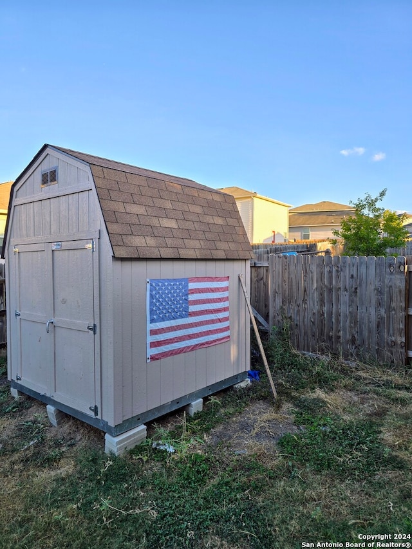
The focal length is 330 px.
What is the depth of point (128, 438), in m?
2.990
